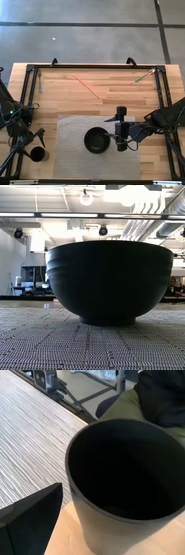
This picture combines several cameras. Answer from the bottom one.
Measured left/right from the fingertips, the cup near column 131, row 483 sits 0.3 inches to the right.
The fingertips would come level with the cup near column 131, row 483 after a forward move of 1.3 inches.
